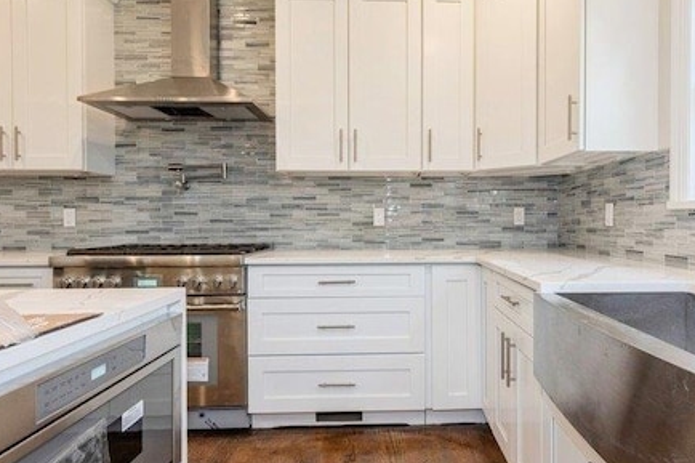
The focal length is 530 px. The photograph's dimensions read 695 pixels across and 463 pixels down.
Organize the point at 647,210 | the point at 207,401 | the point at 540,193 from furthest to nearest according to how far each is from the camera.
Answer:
the point at 540,193 > the point at 207,401 > the point at 647,210

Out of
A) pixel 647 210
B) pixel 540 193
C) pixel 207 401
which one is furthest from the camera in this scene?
pixel 540 193

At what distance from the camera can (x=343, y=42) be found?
9.59ft

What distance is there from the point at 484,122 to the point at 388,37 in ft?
2.32

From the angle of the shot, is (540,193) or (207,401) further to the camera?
(540,193)

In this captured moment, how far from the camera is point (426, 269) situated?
2.68m

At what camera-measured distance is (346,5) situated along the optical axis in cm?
291

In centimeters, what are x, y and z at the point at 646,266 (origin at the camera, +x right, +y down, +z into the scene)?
(118, 14, 200)

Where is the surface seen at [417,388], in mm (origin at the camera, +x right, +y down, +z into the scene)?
(360, 800, 2688)

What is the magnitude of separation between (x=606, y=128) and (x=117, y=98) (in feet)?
7.65

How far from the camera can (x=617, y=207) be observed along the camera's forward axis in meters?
2.40

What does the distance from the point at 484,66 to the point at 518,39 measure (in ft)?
0.77

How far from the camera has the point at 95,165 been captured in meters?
3.16

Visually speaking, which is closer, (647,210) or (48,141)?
(647,210)

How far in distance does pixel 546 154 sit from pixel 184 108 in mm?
1941

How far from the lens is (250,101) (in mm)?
2869

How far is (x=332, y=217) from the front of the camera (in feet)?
10.8

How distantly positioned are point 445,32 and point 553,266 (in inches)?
60.3

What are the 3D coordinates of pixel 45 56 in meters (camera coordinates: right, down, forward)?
(-1.63, -0.95, 3.04)

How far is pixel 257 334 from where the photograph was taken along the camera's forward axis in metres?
2.70

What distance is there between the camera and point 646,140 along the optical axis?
2.01 meters

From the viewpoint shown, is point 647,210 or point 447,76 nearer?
point 647,210

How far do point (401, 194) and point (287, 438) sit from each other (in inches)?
60.2
